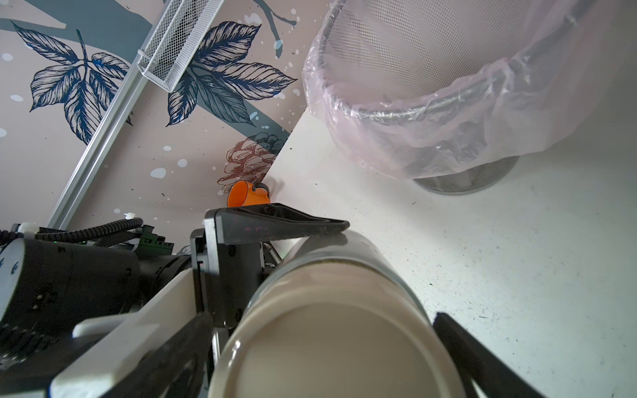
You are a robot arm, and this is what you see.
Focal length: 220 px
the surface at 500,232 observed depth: 0.336 m.
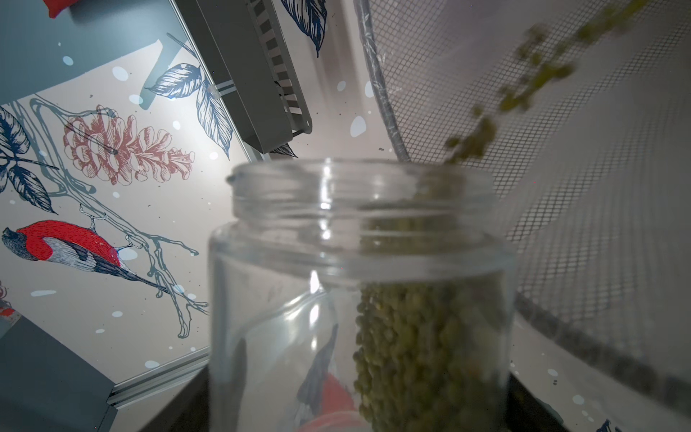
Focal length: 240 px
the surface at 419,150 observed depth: 0.176 m.
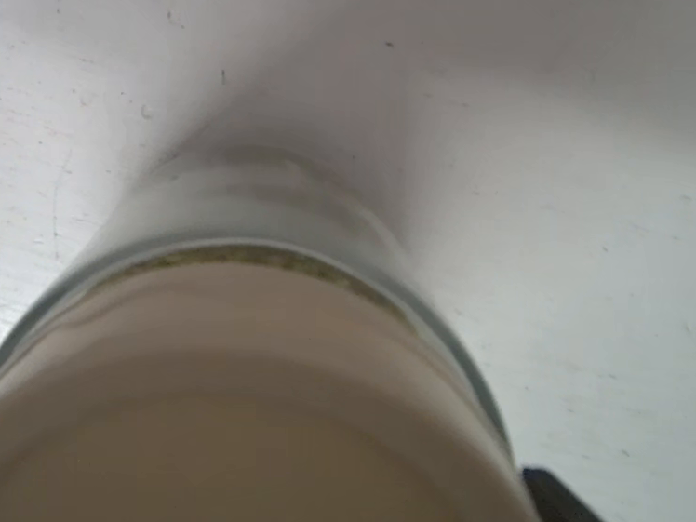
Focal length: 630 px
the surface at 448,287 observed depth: 0.193 m.
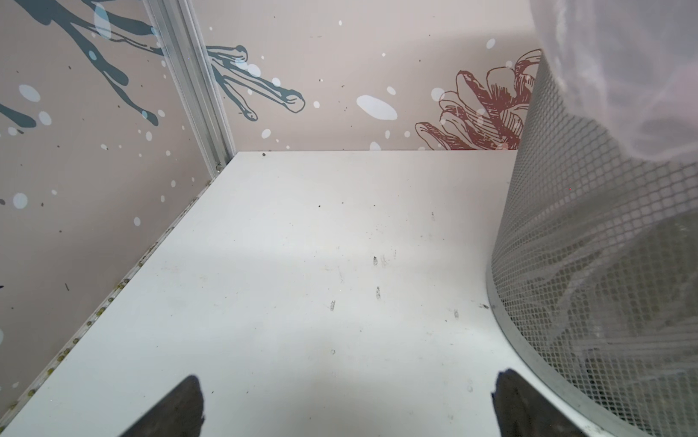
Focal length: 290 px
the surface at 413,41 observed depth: 0.400 m.
